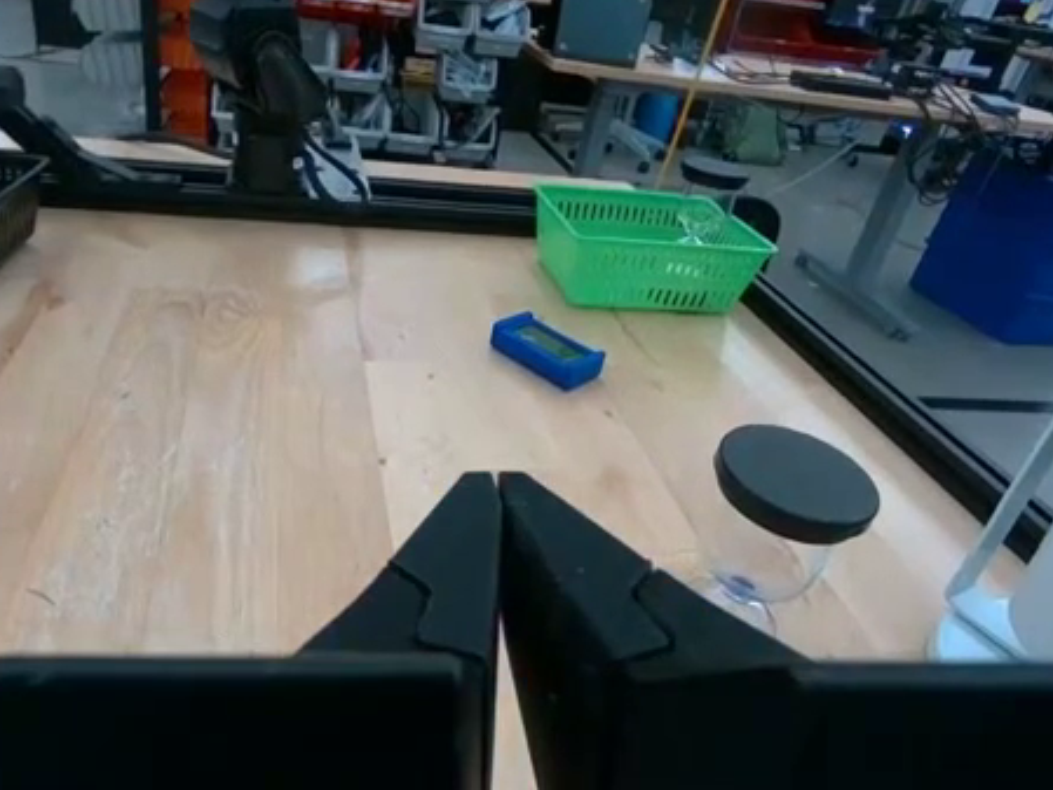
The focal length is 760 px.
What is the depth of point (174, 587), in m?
0.29
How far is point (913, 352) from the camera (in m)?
2.44
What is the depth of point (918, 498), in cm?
39.3
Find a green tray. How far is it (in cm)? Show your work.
Pixel: (641, 249)
Opposite edges: (539, 243), (768, 257)
Size in the image = sqrt((768 - 539)^2 + (257 - 243)^2) = 229 px
True size: about 16.0 cm
Depth = focal length * true size / size in the image = 760 * 16.0 / 229 = 53.1 cm
